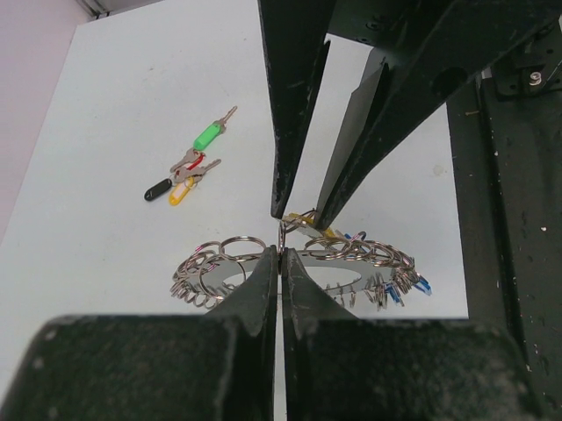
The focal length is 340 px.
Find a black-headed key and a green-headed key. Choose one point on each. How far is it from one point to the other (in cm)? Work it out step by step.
Black-headed key: pixel (158, 189), depth: about 49.7 cm
Green-headed key: pixel (209, 133), depth: about 50.0 cm
Gap in the image plane: about 10.9 cm
Depth gap = 50.0 - 49.7 = 0.3 cm
Straight-line distance = sqrt(gap in the image plane^2 + depth gap^2) = sqrt(10.9^2 + 0.3^2) = 10.9 cm
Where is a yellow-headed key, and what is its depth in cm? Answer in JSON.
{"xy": [178, 194], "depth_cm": 48.2}
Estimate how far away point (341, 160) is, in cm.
12.5
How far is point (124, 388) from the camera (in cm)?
3.1
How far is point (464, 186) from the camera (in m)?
0.37
